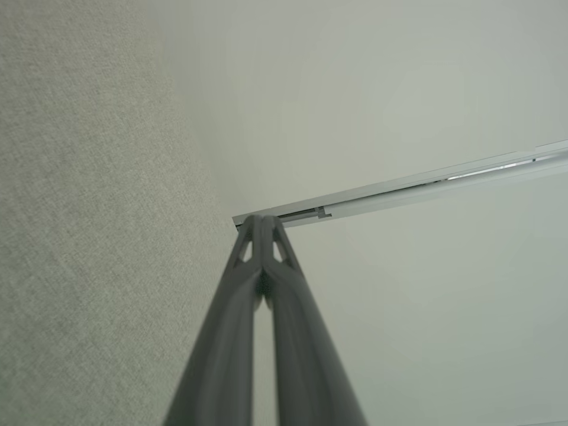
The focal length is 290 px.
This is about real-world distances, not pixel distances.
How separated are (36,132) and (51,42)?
0.074 meters

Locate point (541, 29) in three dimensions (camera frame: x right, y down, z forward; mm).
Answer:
(495, -354, 543)

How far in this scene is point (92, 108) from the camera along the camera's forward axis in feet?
0.665

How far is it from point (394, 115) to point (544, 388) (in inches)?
35.43

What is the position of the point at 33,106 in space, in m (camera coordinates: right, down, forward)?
(-0.148, -0.063, 0.158)

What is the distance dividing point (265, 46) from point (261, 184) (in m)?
0.308

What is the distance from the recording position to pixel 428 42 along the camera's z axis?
0.570 meters

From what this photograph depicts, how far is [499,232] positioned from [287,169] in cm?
53.6

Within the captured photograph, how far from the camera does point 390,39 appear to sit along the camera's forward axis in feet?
1.878

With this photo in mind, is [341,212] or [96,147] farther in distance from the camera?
[341,212]

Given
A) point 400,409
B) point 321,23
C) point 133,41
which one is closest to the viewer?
point 133,41

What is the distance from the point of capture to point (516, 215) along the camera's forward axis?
0.695 metres

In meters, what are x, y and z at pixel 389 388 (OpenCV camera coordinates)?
(0.333, 0.558, 0.940)

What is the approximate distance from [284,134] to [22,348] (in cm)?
60.4

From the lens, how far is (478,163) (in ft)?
2.153

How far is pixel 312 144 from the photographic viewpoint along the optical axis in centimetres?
67.2

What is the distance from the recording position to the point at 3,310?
0.124 m

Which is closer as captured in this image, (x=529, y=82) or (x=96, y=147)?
(x=96, y=147)

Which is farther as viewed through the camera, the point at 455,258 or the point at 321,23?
the point at 455,258

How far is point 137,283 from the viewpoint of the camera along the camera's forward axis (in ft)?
0.685

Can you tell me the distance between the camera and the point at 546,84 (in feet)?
1.912

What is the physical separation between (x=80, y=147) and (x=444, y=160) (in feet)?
2.306

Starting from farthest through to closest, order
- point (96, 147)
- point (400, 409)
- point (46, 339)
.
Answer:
1. point (400, 409)
2. point (96, 147)
3. point (46, 339)
